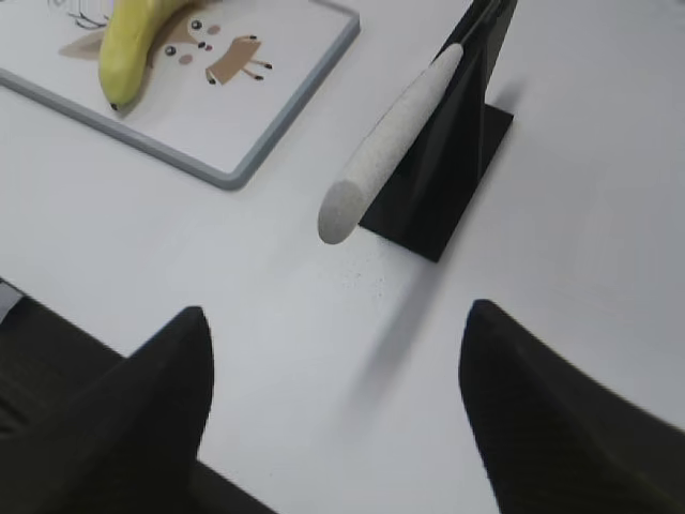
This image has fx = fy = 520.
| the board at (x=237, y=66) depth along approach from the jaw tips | 38 centimeters |
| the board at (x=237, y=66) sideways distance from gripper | left by 8 centimeters |
